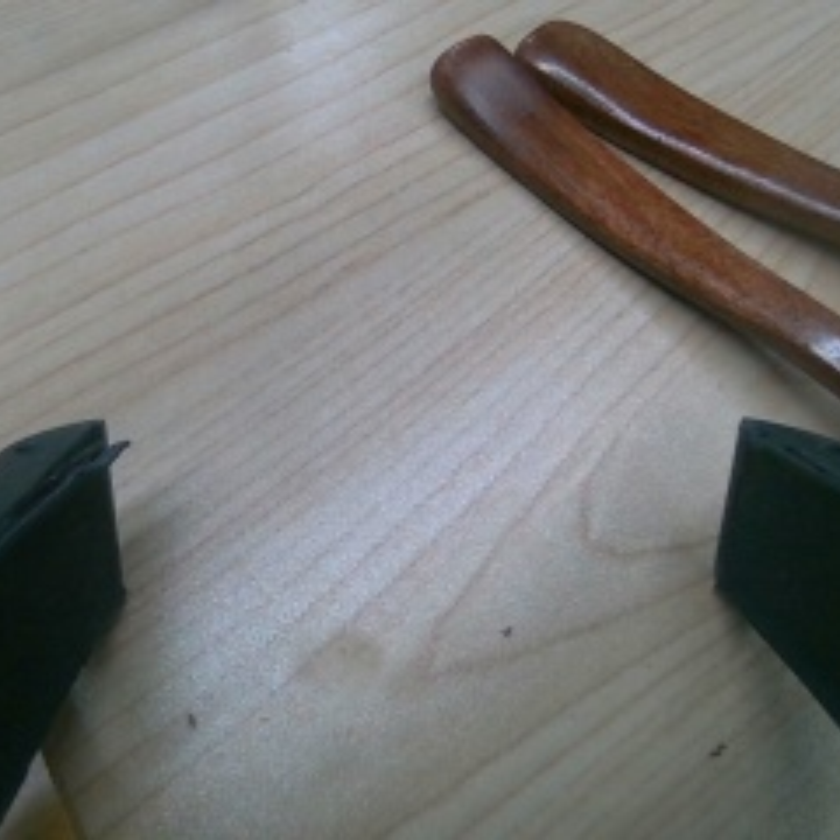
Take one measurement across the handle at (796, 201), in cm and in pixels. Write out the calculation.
Actual size ≈ 1.2 cm
Edge pixels: (784, 227), (817, 161)
Size in pixels = √((817 - 784)² + (227 - 161)²) = 74 px
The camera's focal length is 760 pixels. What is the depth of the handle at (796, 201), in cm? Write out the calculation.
Depth = focal length × actual size / size in pixels = 760 × 1.2 / 74 = 12.3 cm
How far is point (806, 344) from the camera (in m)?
0.108
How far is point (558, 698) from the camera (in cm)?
9.5
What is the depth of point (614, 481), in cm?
10.9
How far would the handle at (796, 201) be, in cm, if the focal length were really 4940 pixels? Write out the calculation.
Depth = focal length × actual size / size in pixels = 4940 × 1.2 / 74 = 80.1 cm
